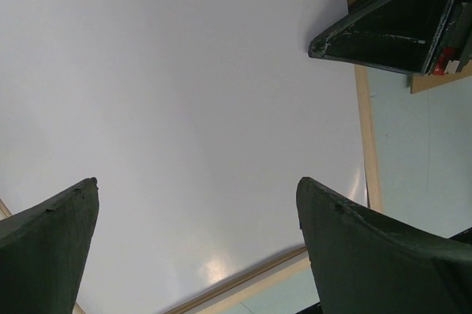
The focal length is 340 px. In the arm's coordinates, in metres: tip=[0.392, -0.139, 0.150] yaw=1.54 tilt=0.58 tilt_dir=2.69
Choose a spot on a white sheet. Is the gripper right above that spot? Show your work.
White sheet: at (177, 94)
Where the gripper would land: (153, 111)
Gap right in the picture ≈ 0.020 m
Gap up in the picture ≈ 0.013 m
Picture right, in the arm's axes = (cos(yaw), sin(yaw)) = (cos(1.54), sin(1.54)) = (0.031, 1.000)
Picture up, in the arm's axes = (-sin(yaw), cos(yaw)) = (-1.000, 0.031)
Move = gap right × picture right + gap up × picture up = 0.020 × (0.031, 1.000) + 0.013 × (-1.000, 0.031) = (-0.012, 0.020) m
New position = tip + move = (0.392, -0.139) + (-0.012, 0.020) = (0.380, -0.119) m
Distance to move = √((-0.012)² + 0.020²) = 0.023 m
Lined up (within 0.02 m)? 0.023 ≥ 0.02, so no
